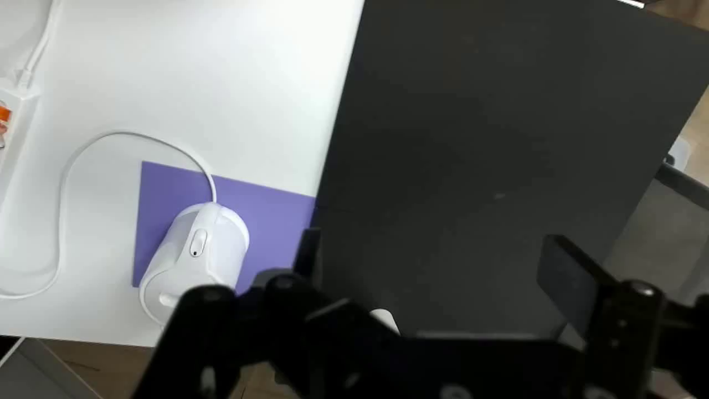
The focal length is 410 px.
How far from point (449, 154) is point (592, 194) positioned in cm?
30.0

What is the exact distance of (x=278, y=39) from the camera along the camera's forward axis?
1.990 feet

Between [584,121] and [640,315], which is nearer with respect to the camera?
[640,315]

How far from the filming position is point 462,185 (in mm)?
734

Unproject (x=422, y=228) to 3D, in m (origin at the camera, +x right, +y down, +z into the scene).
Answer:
(0.124, 0.050, 0.763)

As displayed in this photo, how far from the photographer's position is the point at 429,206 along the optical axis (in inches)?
29.34

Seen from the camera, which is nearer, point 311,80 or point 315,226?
point 311,80

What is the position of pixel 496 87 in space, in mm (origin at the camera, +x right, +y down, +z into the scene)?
(229, -186, 665)

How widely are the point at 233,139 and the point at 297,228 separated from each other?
194mm

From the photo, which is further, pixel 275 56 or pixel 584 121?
pixel 584 121

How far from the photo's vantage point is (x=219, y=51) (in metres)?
0.605

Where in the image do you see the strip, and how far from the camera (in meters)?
(19,125), 0.600 meters

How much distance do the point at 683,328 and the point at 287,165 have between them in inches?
24.50

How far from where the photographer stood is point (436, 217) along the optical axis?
75.7cm

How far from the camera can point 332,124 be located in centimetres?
66.8

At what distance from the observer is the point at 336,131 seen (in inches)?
26.41

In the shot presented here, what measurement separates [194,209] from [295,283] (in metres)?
0.626

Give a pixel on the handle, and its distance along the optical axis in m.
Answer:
[206,221], 0.575 m

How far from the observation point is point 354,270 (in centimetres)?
79.2
